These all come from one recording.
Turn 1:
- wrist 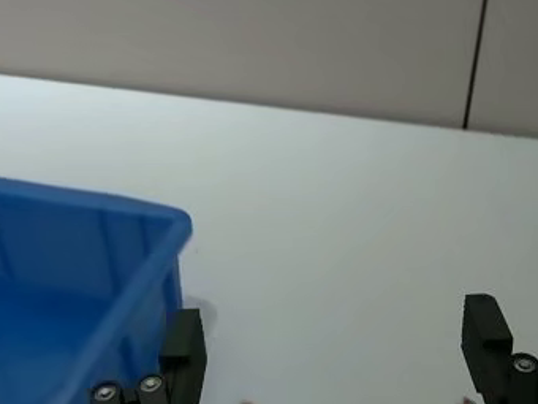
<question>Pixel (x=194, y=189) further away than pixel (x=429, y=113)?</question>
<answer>no</answer>
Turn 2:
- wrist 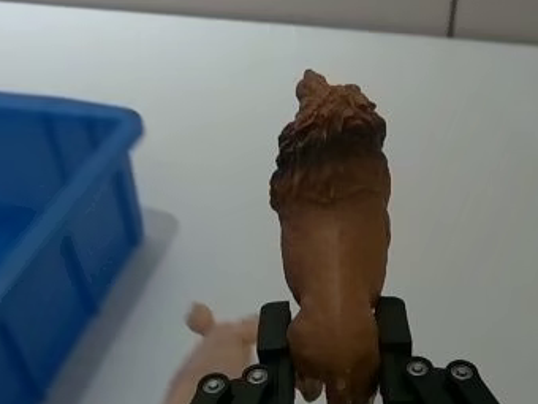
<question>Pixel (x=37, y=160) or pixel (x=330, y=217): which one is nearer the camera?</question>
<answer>pixel (x=330, y=217)</answer>
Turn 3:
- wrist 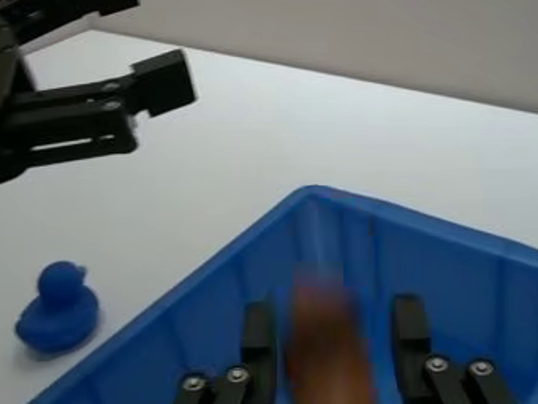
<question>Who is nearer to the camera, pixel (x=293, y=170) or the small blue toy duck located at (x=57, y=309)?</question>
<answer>small blue toy duck located at (x=57, y=309)</answer>
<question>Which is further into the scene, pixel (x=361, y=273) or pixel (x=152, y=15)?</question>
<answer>pixel (x=152, y=15)</answer>
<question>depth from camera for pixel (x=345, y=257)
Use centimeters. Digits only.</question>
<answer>37.3</answer>
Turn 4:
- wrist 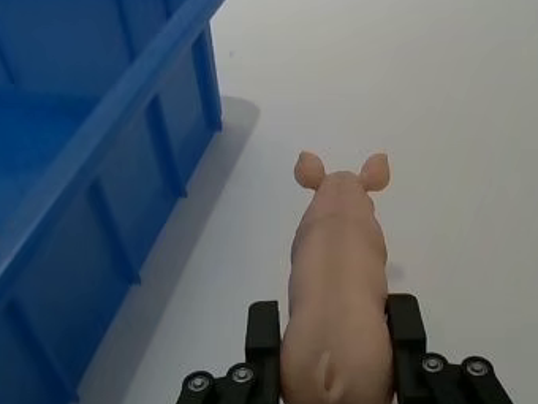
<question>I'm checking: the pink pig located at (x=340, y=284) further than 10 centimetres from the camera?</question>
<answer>yes</answer>
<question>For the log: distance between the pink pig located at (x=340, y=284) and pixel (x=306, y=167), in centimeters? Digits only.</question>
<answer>5.0</answer>
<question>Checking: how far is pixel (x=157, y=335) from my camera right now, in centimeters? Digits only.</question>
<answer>22.2</answer>
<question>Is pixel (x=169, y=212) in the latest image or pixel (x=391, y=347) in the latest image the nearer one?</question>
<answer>pixel (x=391, y=347) in the latest image</answer>
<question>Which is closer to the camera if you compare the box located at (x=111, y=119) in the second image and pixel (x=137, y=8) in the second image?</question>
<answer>box located at (x=111, y=119) in the second image</answer>
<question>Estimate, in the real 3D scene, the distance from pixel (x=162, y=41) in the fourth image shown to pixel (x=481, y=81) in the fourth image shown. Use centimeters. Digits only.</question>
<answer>17.6</answer>
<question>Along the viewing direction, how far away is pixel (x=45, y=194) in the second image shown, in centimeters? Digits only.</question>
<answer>35.2</answer>
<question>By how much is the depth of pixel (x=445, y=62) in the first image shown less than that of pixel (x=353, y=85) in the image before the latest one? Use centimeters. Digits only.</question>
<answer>11.2</answer>
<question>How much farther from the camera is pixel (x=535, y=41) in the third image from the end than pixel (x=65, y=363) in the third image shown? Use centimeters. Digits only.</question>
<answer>11.8</answer>
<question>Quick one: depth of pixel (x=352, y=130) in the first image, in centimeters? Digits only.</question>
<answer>55.7</answer>
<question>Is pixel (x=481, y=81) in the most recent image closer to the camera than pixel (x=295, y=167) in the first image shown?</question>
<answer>yes</answer>
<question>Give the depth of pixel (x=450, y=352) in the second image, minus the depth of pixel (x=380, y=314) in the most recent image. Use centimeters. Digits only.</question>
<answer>11.7</answer>
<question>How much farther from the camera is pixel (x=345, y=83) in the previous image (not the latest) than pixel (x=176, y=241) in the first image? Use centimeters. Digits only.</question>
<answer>32.4</answer>
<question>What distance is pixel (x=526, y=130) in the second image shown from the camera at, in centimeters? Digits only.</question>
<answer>40.9</answer>
